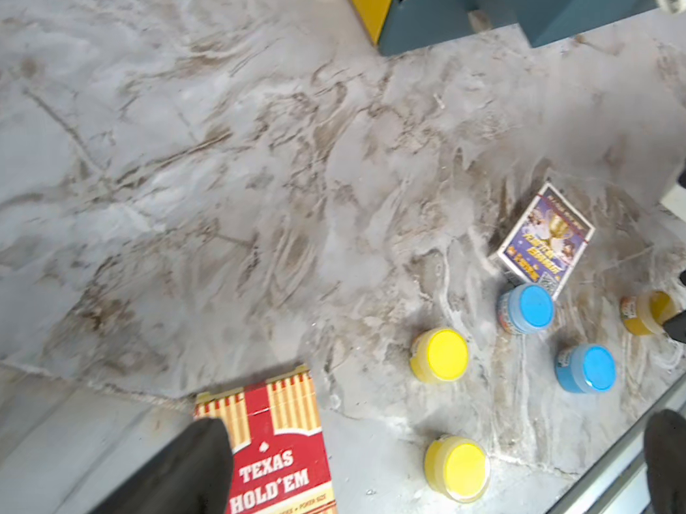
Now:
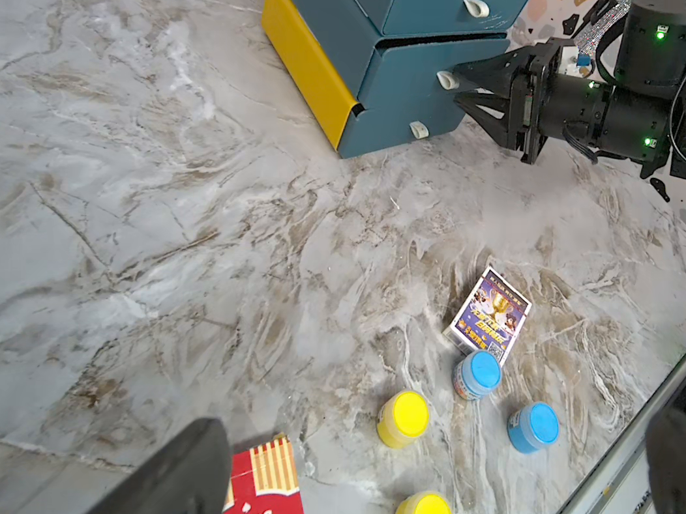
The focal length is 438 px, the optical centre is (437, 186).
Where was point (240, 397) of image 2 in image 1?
[258, 323]
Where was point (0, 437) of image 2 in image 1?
[1, 358]
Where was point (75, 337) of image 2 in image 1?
[74, 252]
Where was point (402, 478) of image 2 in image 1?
[436, 415]
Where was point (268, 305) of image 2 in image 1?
[290, 220]
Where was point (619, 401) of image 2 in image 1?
hidden
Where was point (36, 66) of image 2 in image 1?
out of view
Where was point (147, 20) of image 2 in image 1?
out of view
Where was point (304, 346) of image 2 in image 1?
[329, 268]
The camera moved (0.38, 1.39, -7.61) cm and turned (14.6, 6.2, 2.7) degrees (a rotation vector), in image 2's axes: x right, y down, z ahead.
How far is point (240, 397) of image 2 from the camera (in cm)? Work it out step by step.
Same point in image 1: (258, 323)
Lens distortion: small, but non-square pixels can throw off triangulation
Depth by eye ≈ 31.6 cm
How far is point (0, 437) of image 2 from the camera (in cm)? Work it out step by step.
Same point in image 1: (1, 358)
Lens distortion: small, but non-square pixels can throw off triangulation
Depth by eye ≈ 25.3 cm
